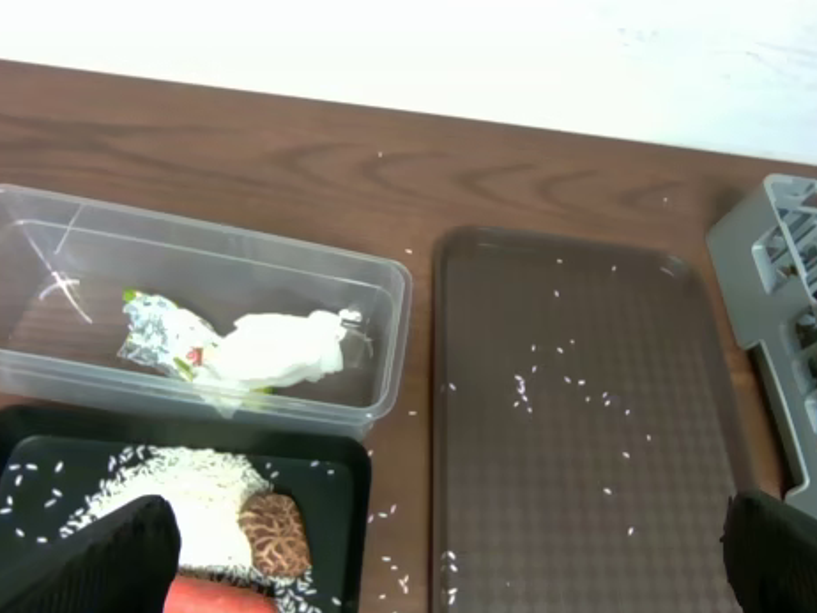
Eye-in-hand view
approach-axis distance from the jaw tips to the carrot at <218, 608> (m): 0.173
the carrot at <218, 608> alignment move from the gripper's centerline (m; positive means right and down): [-0.148, 0.253]
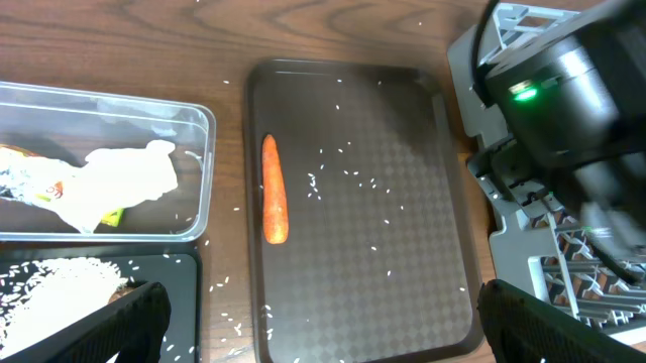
approach-axis distance from the jaw tips to the carrot at <275, 208> (m): 0.255
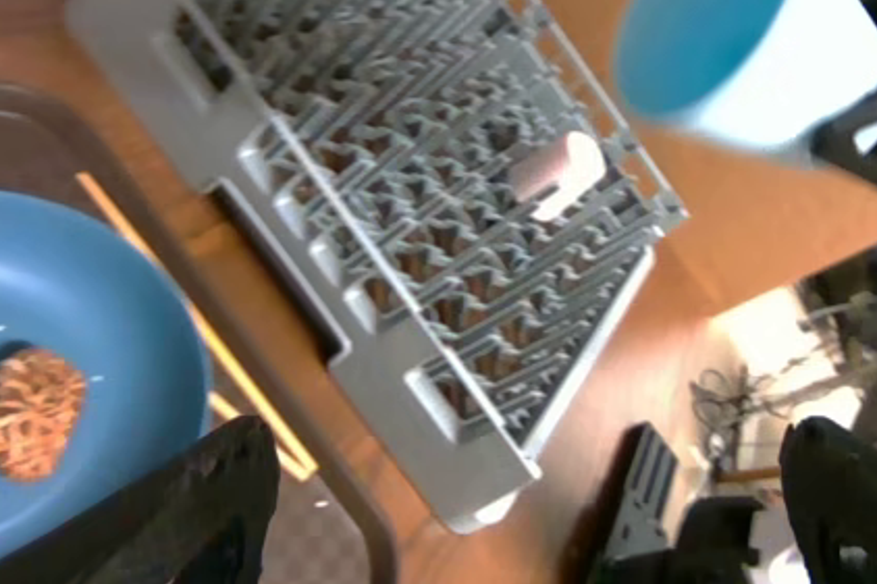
approach-axis distance from the jaw tips to the dark blue plate at <1, 273> (m): 0.230
